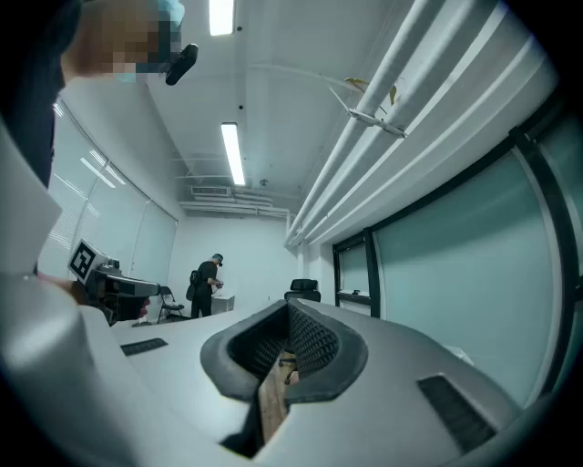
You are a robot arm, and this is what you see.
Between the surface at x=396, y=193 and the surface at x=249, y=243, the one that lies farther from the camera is the surface at x=249, y=243.
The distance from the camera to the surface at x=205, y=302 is 233 cm.
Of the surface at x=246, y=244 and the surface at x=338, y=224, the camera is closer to the surface at x=338, y=224.
